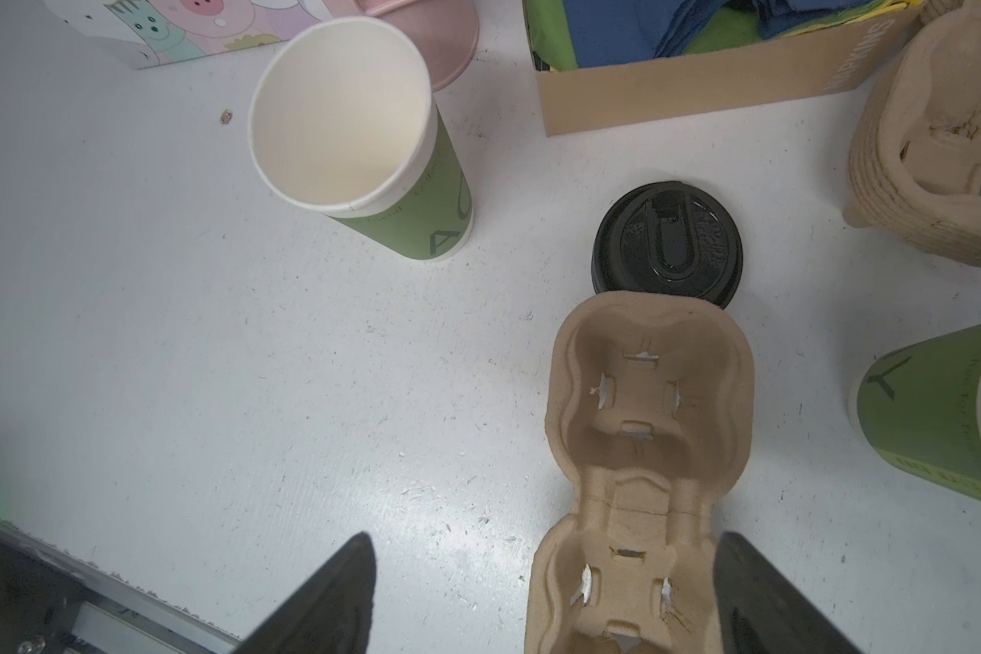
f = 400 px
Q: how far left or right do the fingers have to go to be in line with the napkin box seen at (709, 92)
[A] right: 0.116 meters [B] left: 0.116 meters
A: A
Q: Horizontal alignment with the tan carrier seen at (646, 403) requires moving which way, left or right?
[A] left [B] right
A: B
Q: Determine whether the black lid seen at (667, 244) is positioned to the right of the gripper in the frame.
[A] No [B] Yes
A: B
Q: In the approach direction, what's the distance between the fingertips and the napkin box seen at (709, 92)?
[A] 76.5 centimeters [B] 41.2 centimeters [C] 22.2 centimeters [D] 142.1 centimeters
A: C
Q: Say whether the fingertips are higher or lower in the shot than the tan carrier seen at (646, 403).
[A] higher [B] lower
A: B
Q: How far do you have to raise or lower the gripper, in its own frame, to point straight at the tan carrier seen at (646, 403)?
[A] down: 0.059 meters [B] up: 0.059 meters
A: A
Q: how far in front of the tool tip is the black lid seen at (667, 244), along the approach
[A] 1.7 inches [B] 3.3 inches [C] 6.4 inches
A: C
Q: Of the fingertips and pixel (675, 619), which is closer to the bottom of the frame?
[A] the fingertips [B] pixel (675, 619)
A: B
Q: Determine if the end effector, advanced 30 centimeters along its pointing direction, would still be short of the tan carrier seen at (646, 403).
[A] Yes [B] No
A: B
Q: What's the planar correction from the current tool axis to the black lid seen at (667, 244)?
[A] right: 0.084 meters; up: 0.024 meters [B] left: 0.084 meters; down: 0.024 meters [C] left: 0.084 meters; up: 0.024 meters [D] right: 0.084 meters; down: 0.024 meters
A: A
